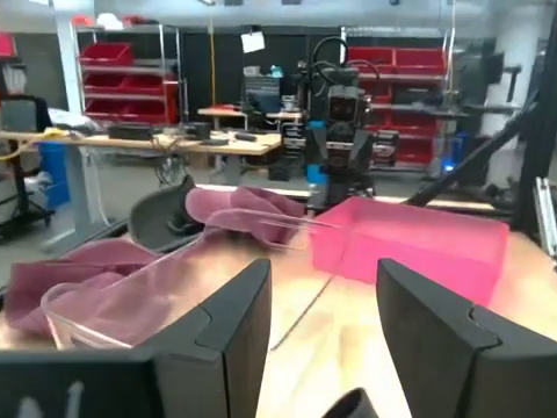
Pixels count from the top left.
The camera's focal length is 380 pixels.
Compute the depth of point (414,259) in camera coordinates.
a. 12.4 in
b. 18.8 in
b. 18.8 in
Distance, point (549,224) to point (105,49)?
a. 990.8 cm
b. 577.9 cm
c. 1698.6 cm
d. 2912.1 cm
b. 577.9 cm
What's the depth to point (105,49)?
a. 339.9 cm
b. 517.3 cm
b. 517.3 cm
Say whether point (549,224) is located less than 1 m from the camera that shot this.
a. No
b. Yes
b. Yes
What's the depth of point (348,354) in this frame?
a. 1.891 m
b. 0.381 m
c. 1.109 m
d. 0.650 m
b. 0.381 m
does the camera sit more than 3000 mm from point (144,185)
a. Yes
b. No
a. Yes
